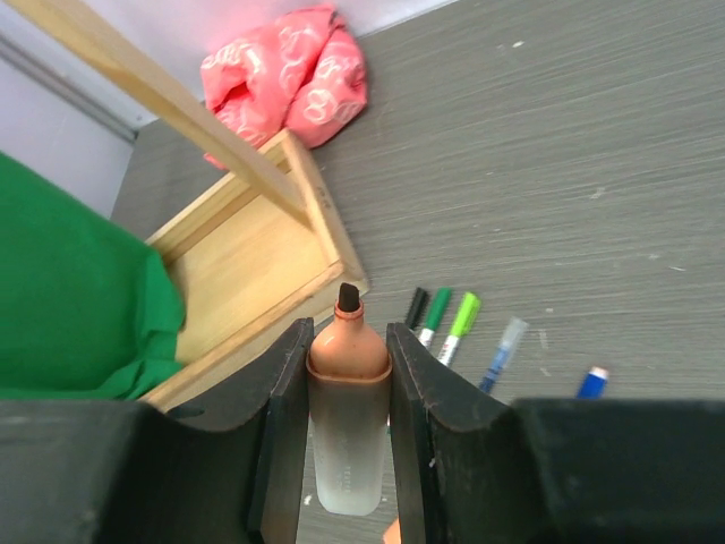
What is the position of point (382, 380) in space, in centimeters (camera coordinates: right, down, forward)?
(0.7, 2.8, 11.9)

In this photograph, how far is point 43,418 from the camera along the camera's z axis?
33 millimetres

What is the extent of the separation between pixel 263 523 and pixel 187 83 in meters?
0.849

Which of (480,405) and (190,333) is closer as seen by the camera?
(480,405)

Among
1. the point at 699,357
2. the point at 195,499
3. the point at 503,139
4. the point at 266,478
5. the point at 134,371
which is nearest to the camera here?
the point at 195,499

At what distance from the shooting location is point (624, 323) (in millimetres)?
336

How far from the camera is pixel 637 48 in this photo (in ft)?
1.351

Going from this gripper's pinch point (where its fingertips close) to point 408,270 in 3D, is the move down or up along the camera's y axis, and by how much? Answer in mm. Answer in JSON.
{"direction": "up", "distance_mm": 25}

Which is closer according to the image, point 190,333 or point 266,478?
point 266,478

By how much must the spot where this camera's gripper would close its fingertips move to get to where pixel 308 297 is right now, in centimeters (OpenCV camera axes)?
(-4.4, 0.2, 28.4)

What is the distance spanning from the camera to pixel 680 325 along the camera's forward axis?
0.318m

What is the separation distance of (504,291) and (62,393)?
0.454 metres

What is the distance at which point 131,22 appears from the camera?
0.671 metres

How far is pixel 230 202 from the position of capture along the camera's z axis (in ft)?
1.941

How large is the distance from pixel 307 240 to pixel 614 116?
33.3 cm

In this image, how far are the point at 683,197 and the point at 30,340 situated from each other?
608 millimetres

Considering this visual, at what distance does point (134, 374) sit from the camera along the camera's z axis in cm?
52.7

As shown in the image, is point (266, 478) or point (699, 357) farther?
point (699, 357)

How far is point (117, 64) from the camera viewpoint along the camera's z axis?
0.305m

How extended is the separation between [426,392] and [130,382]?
0.525 metres

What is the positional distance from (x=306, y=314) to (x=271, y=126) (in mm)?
241

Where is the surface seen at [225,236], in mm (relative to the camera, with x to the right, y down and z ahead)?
(-177, -55, 602)

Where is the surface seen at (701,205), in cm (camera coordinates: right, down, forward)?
(26.6, -5.5, 33.9)

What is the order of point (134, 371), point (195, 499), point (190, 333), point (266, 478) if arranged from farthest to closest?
point (190, 333) > point (134, 371) > point (266, 478) > point (195, 499)

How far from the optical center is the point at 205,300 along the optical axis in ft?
1.893

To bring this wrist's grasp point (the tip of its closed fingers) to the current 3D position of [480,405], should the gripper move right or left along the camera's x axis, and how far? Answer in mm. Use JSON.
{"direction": "right", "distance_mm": 24}

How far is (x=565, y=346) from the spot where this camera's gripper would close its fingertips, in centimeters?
26.5
